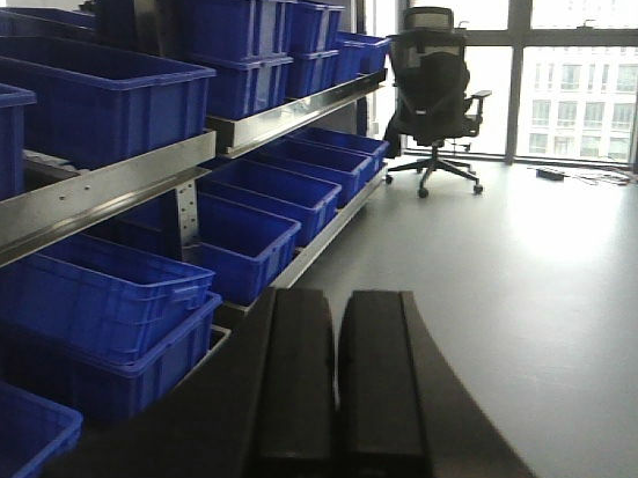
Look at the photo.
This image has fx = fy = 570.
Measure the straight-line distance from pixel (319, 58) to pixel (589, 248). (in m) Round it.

1.58 m.

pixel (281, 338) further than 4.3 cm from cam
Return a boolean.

True

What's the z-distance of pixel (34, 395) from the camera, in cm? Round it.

98 cm.

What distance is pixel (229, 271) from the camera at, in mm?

1812 mm.

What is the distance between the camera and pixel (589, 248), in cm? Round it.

274 cm.

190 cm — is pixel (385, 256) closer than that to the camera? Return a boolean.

False

